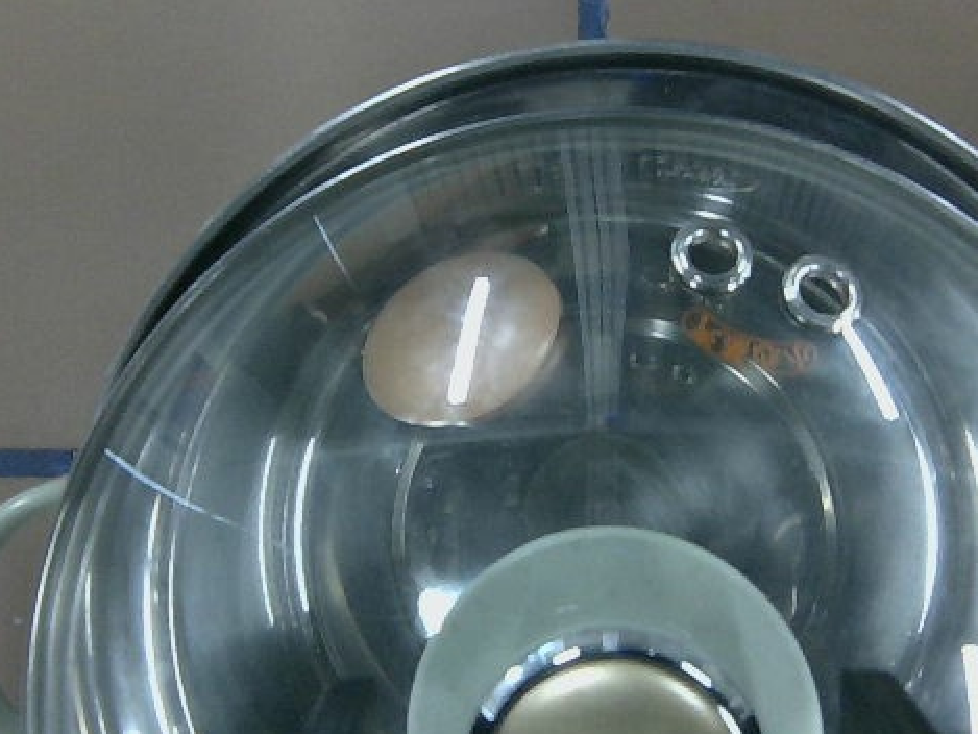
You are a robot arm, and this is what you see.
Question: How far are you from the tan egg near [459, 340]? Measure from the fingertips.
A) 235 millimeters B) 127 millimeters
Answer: B)

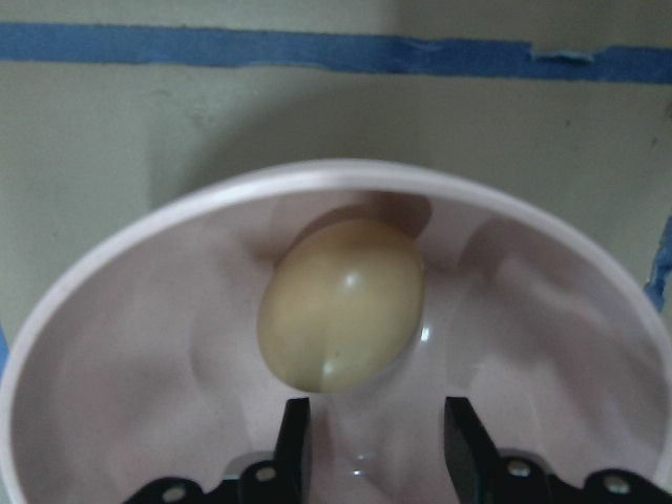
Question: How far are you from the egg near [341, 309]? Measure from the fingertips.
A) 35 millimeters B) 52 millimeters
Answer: B)

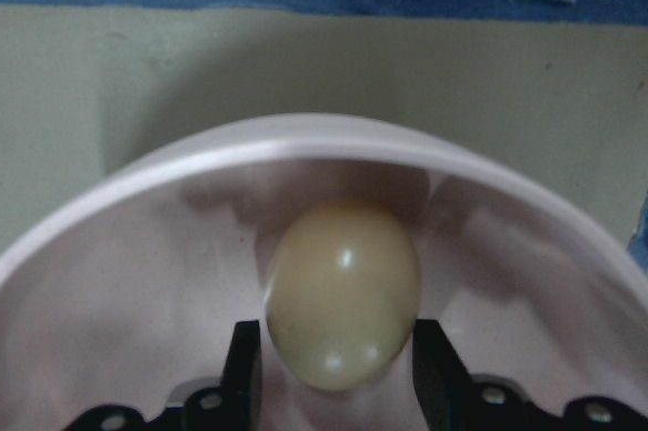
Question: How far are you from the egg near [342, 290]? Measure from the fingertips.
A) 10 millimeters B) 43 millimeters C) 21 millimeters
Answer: B)

